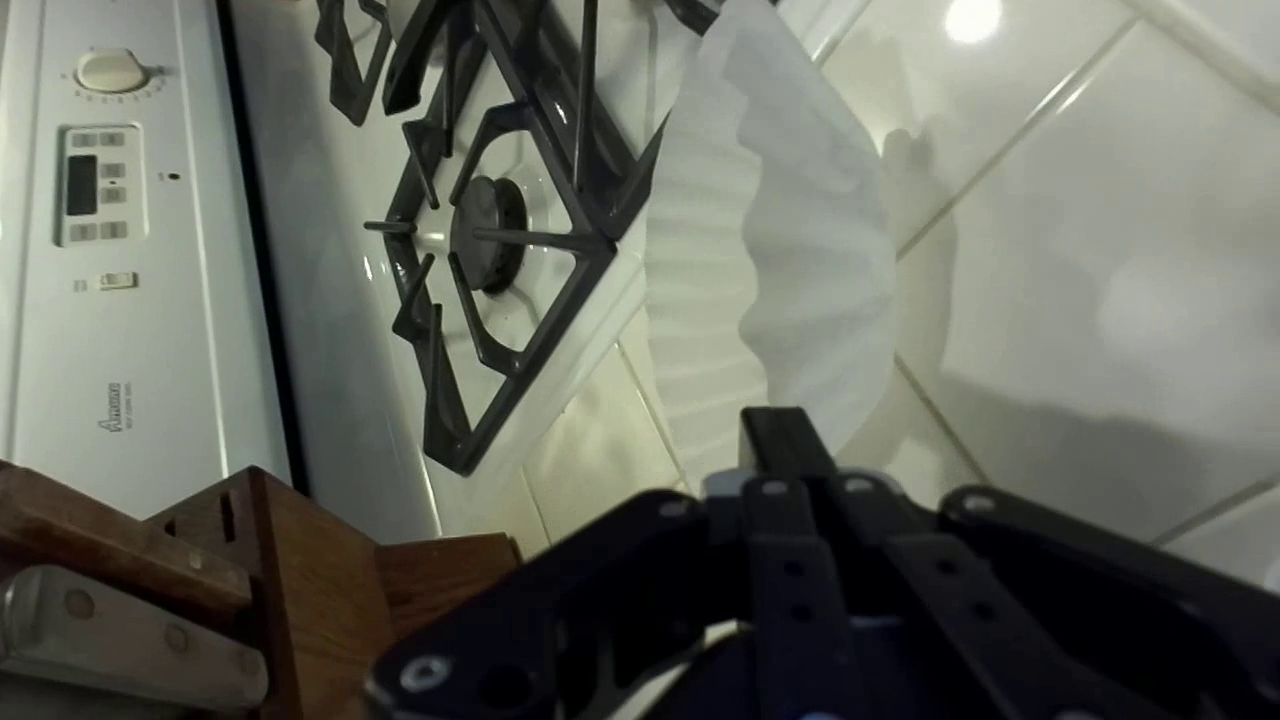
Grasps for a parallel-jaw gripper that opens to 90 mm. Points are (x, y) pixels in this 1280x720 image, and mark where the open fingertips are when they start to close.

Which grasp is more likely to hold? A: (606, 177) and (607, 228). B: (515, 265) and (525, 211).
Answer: B

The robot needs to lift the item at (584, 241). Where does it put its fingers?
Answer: [[532, 266], [538, 215]]

